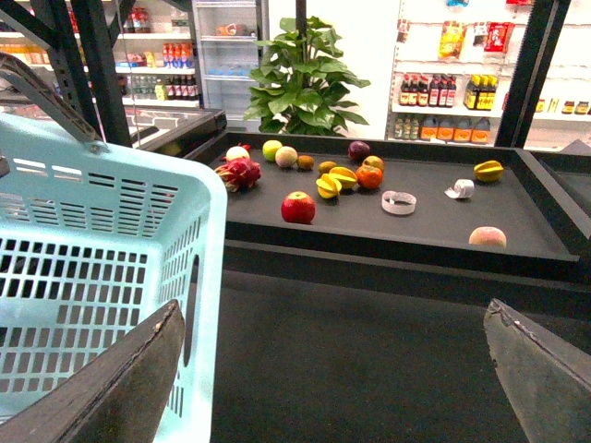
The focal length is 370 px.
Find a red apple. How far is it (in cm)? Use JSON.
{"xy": [297, 207], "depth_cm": 98.7}
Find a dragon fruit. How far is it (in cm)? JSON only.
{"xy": [238, 173], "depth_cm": 117.7}
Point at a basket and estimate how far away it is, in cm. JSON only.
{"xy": [101, 277], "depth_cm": 45.8}
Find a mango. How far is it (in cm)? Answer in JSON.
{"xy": [489, 169], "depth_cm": 121.9}
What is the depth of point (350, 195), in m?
1.17
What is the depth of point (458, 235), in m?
0.95
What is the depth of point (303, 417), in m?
0.53
